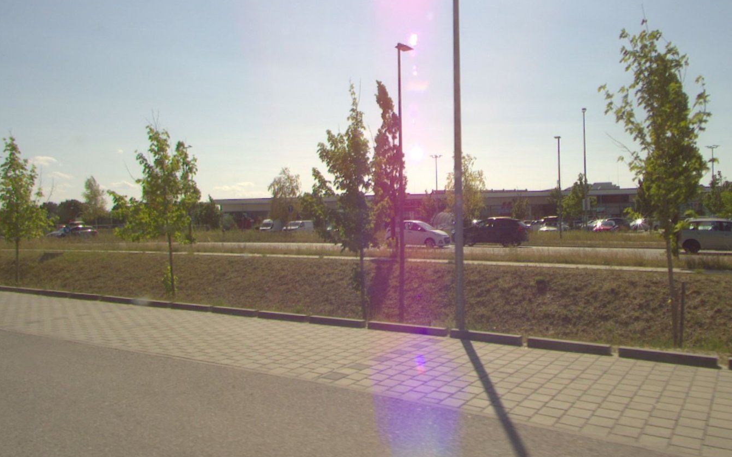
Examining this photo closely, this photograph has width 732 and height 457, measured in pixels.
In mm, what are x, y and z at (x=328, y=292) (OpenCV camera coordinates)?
(-1143, 1947, 17243)

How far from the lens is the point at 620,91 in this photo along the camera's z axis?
9360mm

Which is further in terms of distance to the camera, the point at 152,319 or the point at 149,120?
the point at 149,120

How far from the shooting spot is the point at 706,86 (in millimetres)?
9457

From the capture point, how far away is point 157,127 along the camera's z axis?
17.4 meters

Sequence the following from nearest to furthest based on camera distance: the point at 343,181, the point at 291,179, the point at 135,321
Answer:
1. the point at 135,321
2. the point at 343,181
3. the point at 291,179

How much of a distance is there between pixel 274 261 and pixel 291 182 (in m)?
32.4

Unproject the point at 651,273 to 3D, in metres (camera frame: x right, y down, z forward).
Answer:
(7.47, 1.14, 13.54)

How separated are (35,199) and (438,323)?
53.3ft

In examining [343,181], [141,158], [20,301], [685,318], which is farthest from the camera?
[141,158]

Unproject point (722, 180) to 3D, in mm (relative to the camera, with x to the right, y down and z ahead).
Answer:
(26465, -3468, 37849)

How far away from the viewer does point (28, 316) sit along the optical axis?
9.62 meters

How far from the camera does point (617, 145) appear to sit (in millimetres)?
10577

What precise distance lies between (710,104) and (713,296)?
177 inches

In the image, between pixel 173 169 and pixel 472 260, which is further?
pixel 472 260

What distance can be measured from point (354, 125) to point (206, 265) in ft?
34.4

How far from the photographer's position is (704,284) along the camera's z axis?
39.5ft

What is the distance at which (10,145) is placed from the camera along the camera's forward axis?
2130cm

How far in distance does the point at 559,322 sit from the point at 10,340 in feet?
35.2

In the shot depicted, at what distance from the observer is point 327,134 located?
1409cm

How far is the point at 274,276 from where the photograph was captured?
1919cm

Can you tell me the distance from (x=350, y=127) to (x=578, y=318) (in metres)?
7.23
